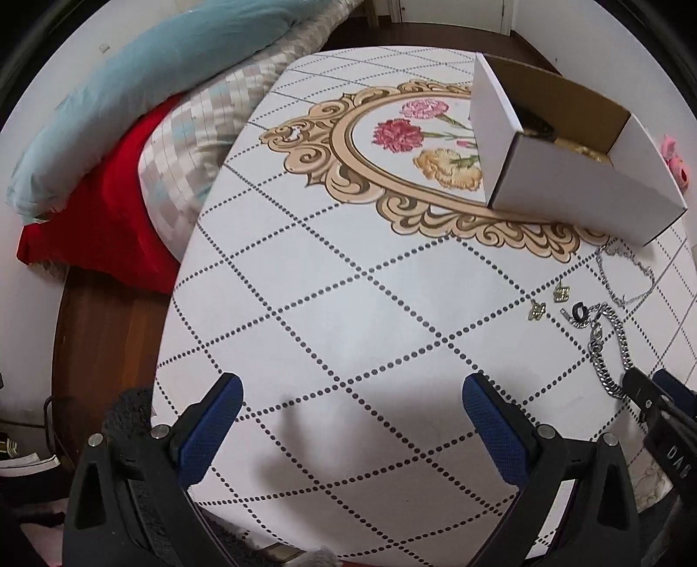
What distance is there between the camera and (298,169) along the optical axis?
0.202 m

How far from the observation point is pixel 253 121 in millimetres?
240

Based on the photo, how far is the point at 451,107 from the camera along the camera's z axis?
200 millimetres

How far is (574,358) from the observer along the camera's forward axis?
0.124m

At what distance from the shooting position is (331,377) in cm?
15.0

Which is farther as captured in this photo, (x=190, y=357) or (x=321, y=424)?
(x=190, y=357)

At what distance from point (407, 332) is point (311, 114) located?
0.230 meters

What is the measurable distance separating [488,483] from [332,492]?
0.307 ft

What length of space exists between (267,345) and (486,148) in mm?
205

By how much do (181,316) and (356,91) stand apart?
0.280m

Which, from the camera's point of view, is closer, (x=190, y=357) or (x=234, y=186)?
(x=190, y=357)

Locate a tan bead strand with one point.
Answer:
(586,151)

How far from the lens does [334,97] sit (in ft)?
0.753

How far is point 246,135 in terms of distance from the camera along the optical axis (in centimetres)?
23.2

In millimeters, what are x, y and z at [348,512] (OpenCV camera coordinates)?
(-2, 130, 123)

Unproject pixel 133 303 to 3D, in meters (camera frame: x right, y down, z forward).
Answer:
(-0.836, 0.026, 0.779)

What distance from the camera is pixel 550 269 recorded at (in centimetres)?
14.3

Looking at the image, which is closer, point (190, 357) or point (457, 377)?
point (457, 377)
